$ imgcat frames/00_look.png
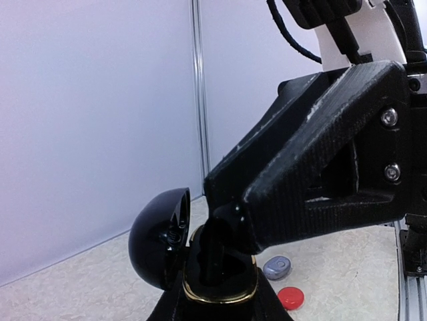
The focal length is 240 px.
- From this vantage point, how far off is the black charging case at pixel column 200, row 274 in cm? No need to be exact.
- 7 centimetres
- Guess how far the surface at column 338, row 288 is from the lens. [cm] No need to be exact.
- 36 centimetres
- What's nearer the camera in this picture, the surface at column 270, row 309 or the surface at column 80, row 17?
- the surface at column 270, row 309
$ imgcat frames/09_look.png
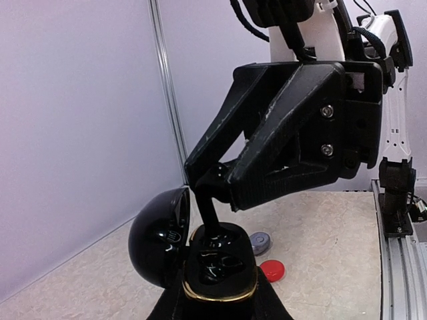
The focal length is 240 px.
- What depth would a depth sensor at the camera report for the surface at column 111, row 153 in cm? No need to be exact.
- 72 centimetres
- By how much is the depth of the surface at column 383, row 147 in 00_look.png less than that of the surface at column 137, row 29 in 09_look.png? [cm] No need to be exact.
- 71 centimetres
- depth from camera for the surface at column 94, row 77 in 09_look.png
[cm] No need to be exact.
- 65 centimetres
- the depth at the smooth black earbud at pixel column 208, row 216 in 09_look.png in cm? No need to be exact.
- 9 centimetres
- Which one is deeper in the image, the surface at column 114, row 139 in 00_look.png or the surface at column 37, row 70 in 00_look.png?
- the surface at column 114, row 139 in 00_look.png
